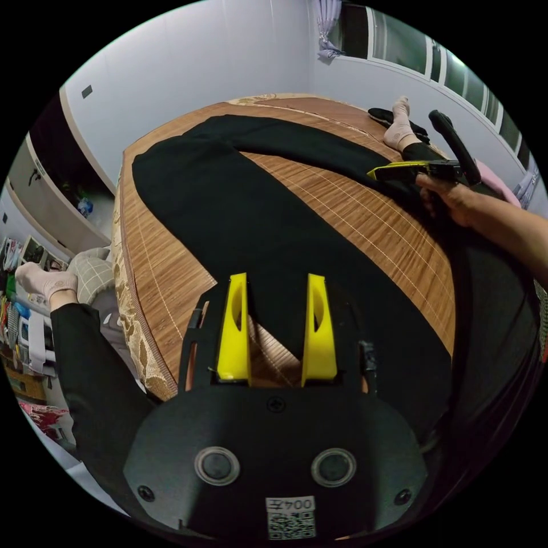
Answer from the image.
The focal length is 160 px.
(1) How far apart are the spot at (x=181, y=228) and the spot at (x=290, y=350) in real space, point to point in centimetres?
Solution: 24.9cm
(2) Tell me how far into the scene the spot at (x=181, y=228) sits, measured from the camera. Give it in centimetres.
Solution: 23.5cm
(3) how far away is the spot at (x=401, y=226) from the camera in this shot
Give it in centimetres.
Solution: 24.0cm
(4) If you stretched a string from the spot at (x=174, y=202) straight to the spot at (x=401, y=226), how long would it be in centimetres?
Solution: 44.1cm
